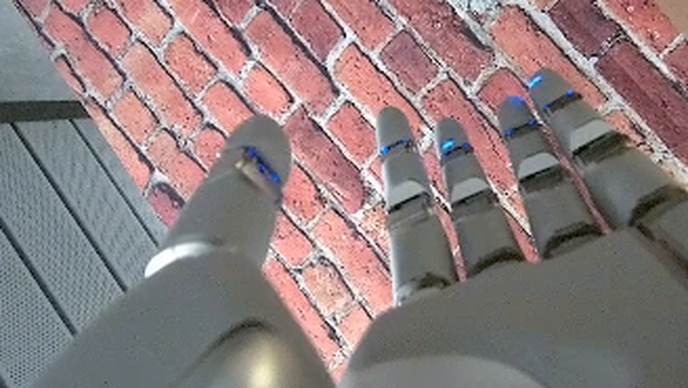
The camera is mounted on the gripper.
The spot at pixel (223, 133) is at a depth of 0.841 meters.
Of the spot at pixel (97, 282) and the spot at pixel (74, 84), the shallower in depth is the spot at pixel (74, 84).
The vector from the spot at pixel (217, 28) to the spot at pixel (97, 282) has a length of 1.076 meters.
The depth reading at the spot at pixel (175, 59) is 0.854 meters.
